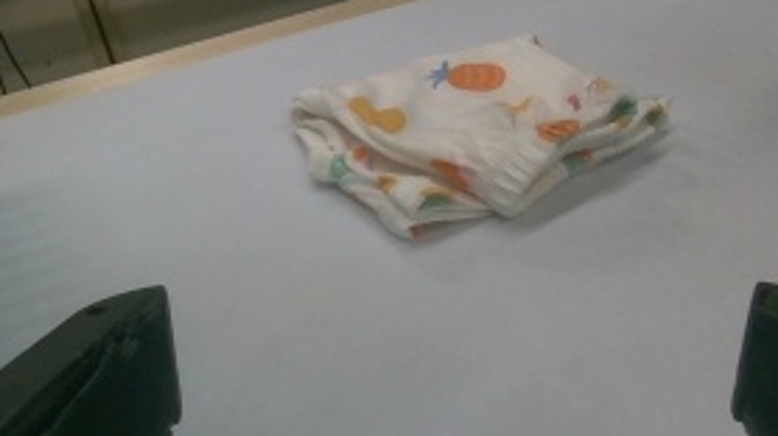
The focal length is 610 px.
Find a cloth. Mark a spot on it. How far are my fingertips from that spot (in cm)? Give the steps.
Where the fingertips would meet: at (446, 311), depth ~ 11.4 cm
Cloth: at (449, 138), depth ~ 25.3 cm
Ahead = object depth - fingertip depth = 25.3 - 11.4 = 13.9 cm
Right of the fingertips ~ 1.3 cm
Down from the fingertips ~ -6.3 cm
Total distance = sqrt(ahead**2 + right**2 + down**2) = sqrt(13.9**2 + 1.3**2 + (-6.3)**2) = 15.3 cm
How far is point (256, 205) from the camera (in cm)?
27.0
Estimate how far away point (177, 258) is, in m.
0.244
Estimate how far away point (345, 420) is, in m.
0.181
